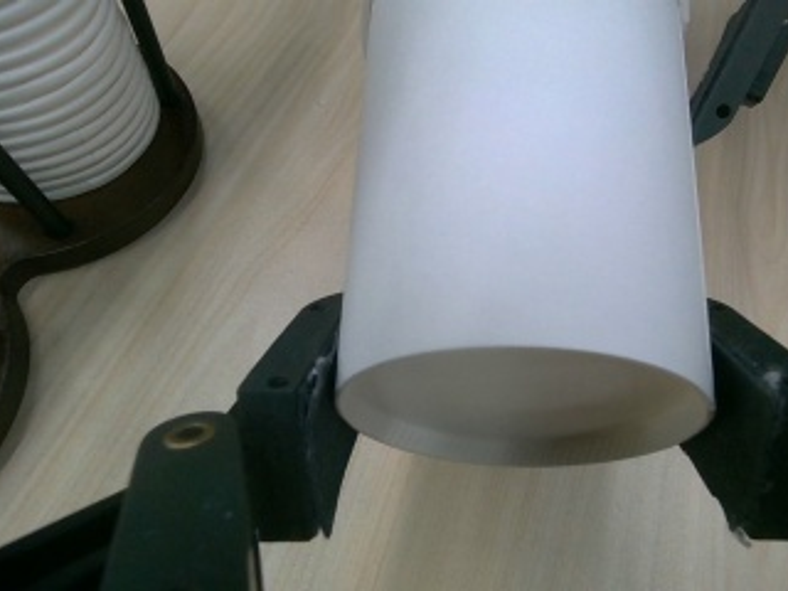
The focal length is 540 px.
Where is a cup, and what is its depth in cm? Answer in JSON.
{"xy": [523, 210], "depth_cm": 6.3}
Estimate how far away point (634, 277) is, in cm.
6.3
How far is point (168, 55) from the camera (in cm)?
23.0
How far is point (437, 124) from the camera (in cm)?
6.9
